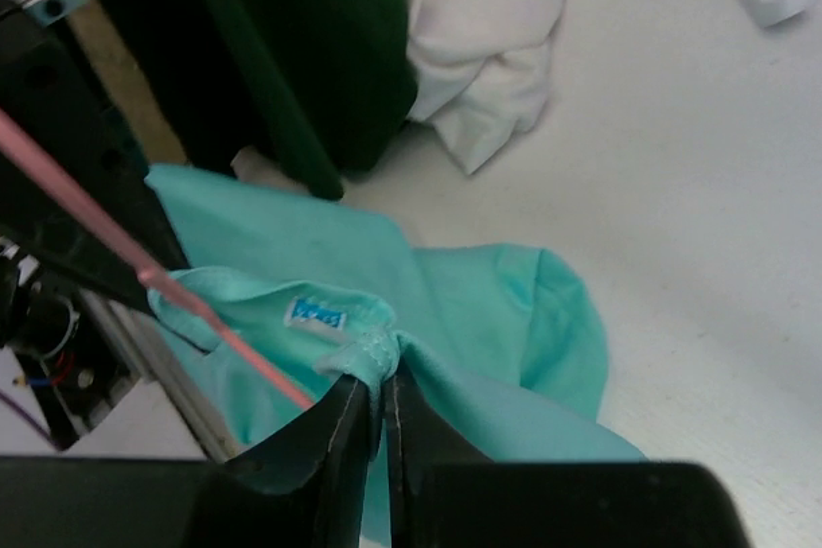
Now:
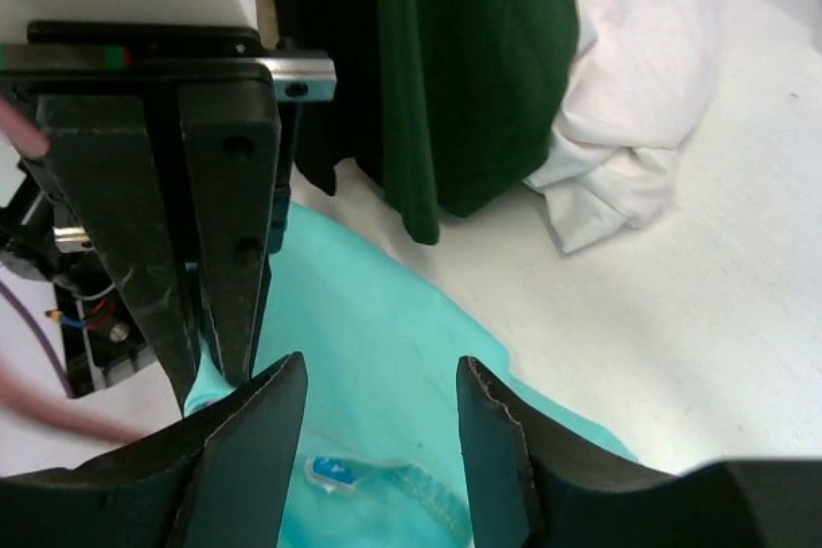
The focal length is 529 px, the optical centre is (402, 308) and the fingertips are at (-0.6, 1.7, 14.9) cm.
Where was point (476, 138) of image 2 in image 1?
[343, 88]
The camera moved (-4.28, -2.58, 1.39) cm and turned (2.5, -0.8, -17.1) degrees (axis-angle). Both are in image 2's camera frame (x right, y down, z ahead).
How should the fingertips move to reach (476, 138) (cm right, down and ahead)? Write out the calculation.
Match in image 1: (343, 88)
Lens distortion: small
Without the rotation = (343, 88) rotated by (-2.5, 0.8, 17.1) degrees = (414, 108)
Parallax in x = 414 − 476 = -62 px
Pixels from centre = 414 − 402 = 12 px
Depth = (focal length × move right − pixels from centre × move ahead) ÷ parallax = (529 × (-4.28) − 12 × 1.39) ÷ (-62) = (-2264.12 − 16.68) ÷ (-62) = -2280.8 ÷ (-62) = 36.8 cm
Right of the camera = (x − centre x) × depth ÷ focal length = (476 − 402) × 36.8 ÷ 529 = 5.1 cm
Down from the camera = (y − centre y) × depth ÷ focal length = (138 − 308) × 36.8 ÷ 529 = -11.8 cm
From the fingertips = (right, down, depth) − fingertips = (5.1, -11.8, 36.8) − (-0.6, 1.7, 14.9) = (5.7, -13.5, 21.9) cm
Is that point where the fingertips would close? no
